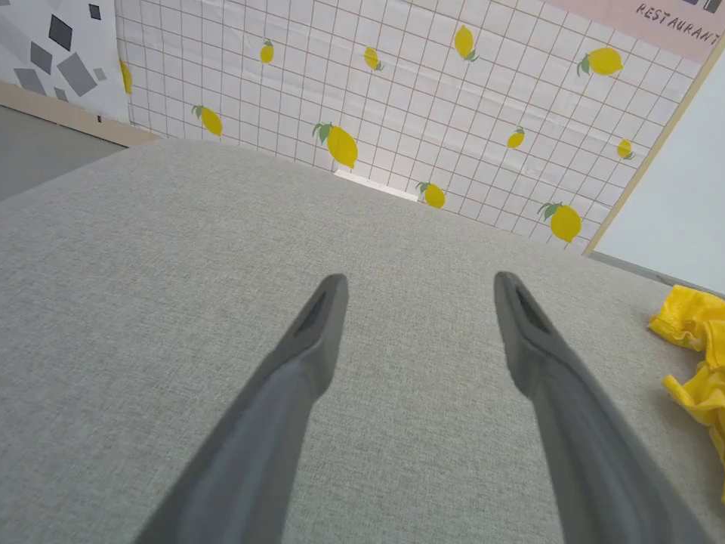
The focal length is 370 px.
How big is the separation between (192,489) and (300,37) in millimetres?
916

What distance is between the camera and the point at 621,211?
3.238ft

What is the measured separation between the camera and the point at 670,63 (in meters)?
0.632

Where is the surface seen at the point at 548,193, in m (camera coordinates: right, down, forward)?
(0.450, -0.192, 0.840)

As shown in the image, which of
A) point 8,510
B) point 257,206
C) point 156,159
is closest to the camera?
point 8,510

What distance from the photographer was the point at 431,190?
0.917m

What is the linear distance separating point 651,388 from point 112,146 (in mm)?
1279

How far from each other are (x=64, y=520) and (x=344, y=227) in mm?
244

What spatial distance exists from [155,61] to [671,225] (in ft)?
4.773

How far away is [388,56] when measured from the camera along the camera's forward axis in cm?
76.5

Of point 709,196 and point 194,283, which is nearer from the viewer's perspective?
point 194,283

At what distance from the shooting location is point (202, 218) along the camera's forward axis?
30.2 cm

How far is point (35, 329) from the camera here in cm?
20.7

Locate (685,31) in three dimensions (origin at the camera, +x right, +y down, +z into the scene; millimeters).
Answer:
(612, -461, 597)

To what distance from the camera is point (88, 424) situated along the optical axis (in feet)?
0.571

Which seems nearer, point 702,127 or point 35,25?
point 702,127

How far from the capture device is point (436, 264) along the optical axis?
1.008 ft

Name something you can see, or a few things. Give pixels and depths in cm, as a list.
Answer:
- lemon-patterned wall (392, 90): 80.3 cm
